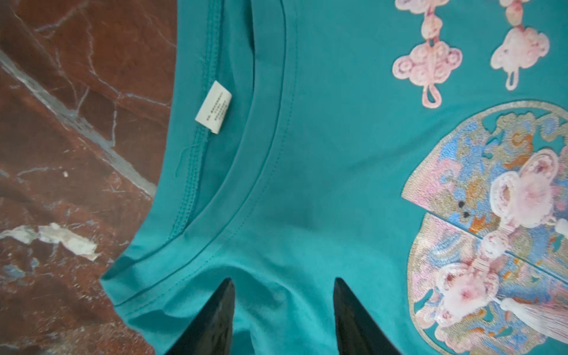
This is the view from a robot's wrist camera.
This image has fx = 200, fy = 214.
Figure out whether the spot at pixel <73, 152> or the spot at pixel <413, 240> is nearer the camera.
Closer: the spot at pixel <73, 152>
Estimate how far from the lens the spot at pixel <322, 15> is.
It's about 3.9 inches away.
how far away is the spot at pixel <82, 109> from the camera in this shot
About 4.0 inches.
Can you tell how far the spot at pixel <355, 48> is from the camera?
4.0 inches, roughly.
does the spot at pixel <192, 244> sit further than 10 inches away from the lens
nope
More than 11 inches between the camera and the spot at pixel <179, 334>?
nope
